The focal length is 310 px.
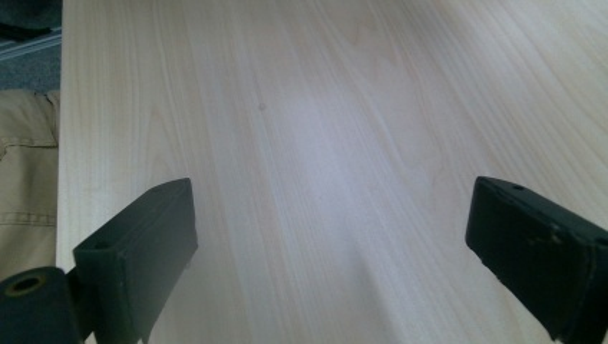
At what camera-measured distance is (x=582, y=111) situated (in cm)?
21.8

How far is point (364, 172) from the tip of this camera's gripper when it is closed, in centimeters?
10.0

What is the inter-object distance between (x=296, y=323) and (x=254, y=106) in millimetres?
149

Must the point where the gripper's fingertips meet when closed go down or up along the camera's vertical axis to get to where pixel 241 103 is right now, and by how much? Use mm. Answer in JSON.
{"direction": "up", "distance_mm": 57}

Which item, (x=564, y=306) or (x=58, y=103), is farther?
(x=58, y=103)

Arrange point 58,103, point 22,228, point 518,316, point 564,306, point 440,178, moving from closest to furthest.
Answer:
point 564,306 < point 518,316 < point 440,178 < point 22,228 < point 58,103

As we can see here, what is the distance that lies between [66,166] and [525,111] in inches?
12.86

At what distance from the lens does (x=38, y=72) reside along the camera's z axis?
1002mm

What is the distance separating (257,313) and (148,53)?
0.725 ft

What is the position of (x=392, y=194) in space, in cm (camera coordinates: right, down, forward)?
(5.7, 1.5, 20.1)

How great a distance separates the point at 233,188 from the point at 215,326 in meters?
0.08

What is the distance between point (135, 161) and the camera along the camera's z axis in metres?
0.22

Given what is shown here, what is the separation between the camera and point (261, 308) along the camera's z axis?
17.7 centimetres

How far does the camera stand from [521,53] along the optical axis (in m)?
0.24

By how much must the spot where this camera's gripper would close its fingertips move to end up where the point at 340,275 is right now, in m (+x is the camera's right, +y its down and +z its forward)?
(0.013, 0.055, 0.070)

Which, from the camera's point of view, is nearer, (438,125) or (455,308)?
(455,308)

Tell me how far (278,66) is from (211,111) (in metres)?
0.06

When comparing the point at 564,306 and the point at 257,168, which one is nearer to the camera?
the point at 564,306

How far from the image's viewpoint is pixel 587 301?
0.06 m

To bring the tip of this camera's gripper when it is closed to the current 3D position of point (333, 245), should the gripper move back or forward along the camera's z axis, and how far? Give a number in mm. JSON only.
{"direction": "forward", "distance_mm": 77}

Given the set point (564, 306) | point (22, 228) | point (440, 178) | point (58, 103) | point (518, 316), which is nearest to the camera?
point (564, 306)

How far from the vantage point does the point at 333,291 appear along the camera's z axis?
179mm

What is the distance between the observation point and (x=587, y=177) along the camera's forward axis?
7.84 inches

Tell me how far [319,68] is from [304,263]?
0.487ft

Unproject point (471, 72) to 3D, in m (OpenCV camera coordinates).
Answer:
(0.128, -0.076, 0.236)

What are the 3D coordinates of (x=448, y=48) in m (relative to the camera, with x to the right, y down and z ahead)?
(0.115, -0.099, 0.247)

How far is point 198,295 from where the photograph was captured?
0.18 metres
